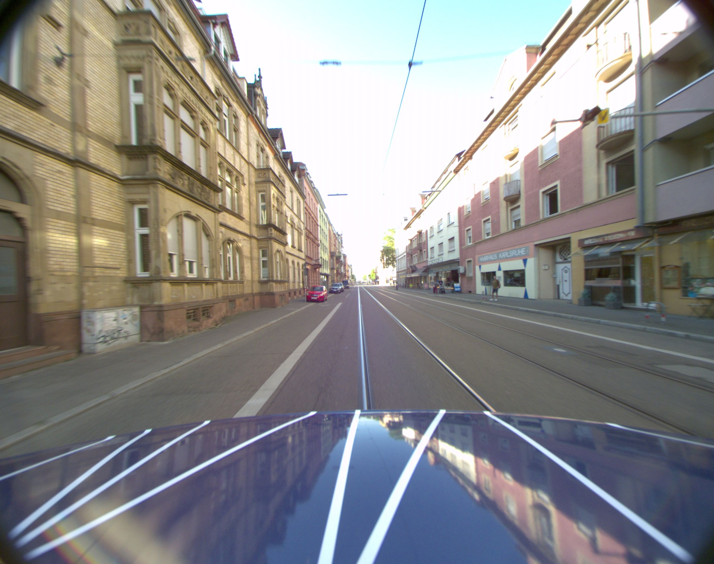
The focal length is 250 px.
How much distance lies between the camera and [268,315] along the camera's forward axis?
537 inches

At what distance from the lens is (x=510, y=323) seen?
9.25 metres

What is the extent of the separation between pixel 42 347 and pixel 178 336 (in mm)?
2613

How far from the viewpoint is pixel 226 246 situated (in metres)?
12.9

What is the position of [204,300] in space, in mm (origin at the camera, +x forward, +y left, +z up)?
(9215, 5654, -564)

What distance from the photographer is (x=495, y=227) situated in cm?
2032

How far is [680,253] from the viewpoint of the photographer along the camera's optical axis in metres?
8.72

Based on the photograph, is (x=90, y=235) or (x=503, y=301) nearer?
(x=90, y=235)

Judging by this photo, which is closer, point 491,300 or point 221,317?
point 221,317

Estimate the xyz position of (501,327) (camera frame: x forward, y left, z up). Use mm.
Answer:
(8642, -4923, -1454)

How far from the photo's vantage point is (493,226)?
20.6 meters

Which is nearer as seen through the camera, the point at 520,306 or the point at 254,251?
the point at 520,306

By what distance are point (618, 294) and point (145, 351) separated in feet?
56.8

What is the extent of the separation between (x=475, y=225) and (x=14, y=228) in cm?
2680

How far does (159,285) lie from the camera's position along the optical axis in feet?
23.0

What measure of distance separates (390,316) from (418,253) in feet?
123

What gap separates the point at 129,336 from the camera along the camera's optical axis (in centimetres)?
666

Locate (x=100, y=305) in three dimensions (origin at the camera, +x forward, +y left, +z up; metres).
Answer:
(6.38, 6.56, -0.53)

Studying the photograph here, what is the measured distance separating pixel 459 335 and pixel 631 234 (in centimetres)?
899

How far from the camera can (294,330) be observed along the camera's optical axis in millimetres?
9401

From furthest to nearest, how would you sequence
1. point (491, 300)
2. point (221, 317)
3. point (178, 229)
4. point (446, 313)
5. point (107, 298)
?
point (491, 300) → point (446, 313) → point (221, 317) → point (178, 229) → point (107, 298)

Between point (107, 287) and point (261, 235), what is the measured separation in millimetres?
10412

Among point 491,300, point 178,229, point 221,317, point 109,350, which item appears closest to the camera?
point 109,350
